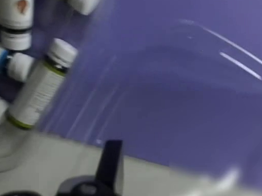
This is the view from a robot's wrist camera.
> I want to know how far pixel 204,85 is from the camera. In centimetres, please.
Around 30.7 cm.
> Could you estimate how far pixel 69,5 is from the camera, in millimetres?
Around 311 mm.
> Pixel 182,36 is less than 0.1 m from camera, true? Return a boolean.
False
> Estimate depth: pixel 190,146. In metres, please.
Around 0.316 m.
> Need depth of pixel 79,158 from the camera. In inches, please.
Around 13.1 in.
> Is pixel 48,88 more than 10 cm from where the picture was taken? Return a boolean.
True
